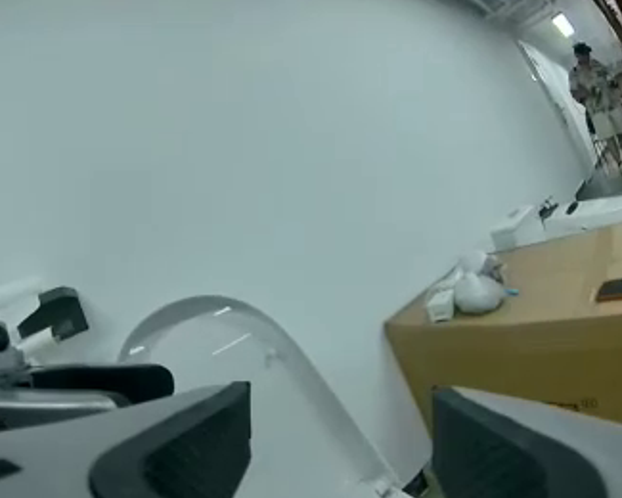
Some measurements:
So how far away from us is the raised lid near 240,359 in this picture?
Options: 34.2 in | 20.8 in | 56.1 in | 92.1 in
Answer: 20.8 in
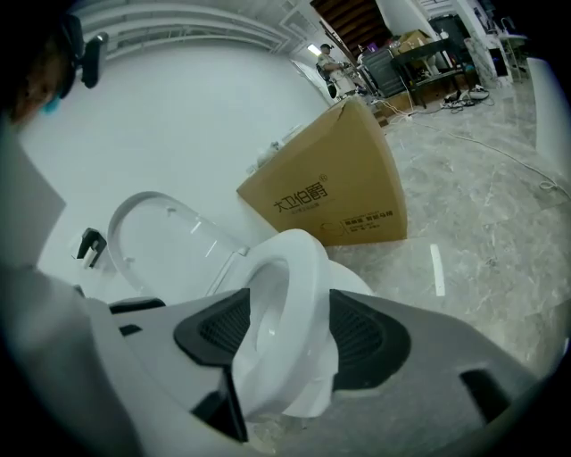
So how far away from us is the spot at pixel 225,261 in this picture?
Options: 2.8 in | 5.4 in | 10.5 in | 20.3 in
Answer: 20.3 in
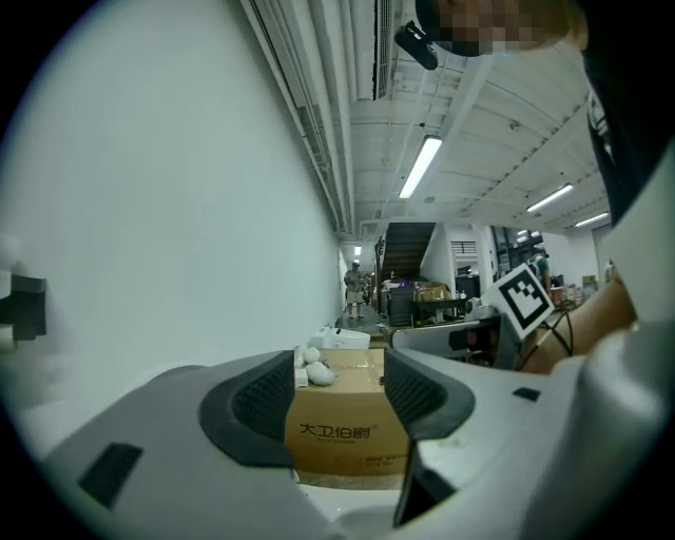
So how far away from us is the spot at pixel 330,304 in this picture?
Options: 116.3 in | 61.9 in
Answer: 116.3 in
